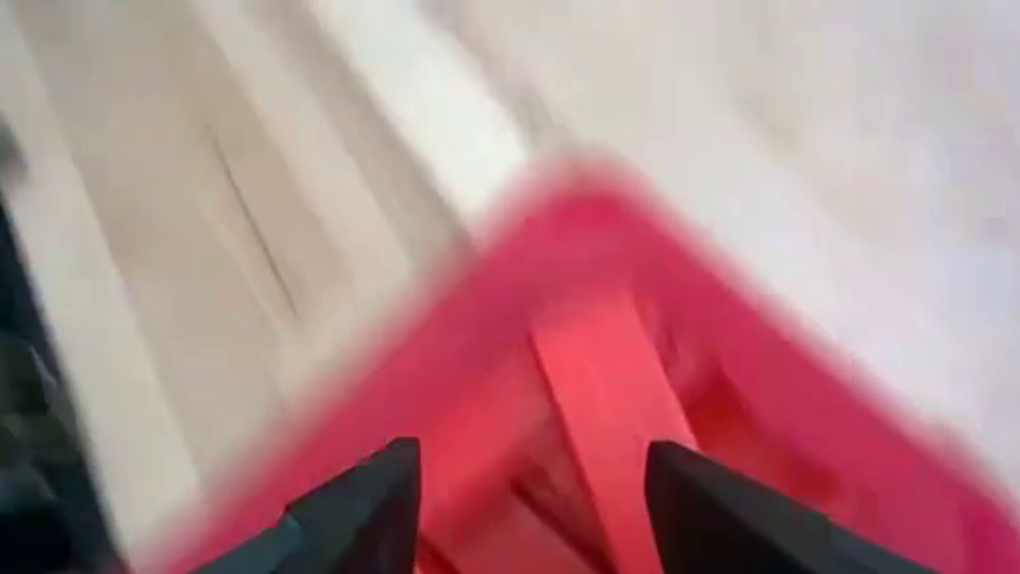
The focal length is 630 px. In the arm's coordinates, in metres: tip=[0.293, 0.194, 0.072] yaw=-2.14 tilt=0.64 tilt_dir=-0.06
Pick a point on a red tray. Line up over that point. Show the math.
Red tray: at (528, 565)
Going straight down, the gripper lands at: (617, 463)
Error right in the image: about -0.027 m
Error up in the image: about -0.030 m
Image right, in the arm's axes = (cos(yaw), sin(yaw)) = (cos(-2.14), sin(-2.14)) = (-0.539, -0.842)
Image up, in the arm's axes = (-sin(yaw), cos(yaw)) = (0.842, -0.539)
Move = error right * image right + error up * image up = -0.027 * (-0.539, -0.842) + (-0.030) * (0.842, -0.539) = (-0.011, 0.039) m
Target = tip + move = (0.293, 0.194) + (-0.011, 0.039) = (0.282, 0.233) m
Length of the move = sqrt((-0.011)^2 + 0.039^2) = 0.041 m
Lined up before moving (within 0.02 m)? 0.041 >= 0.02, so no
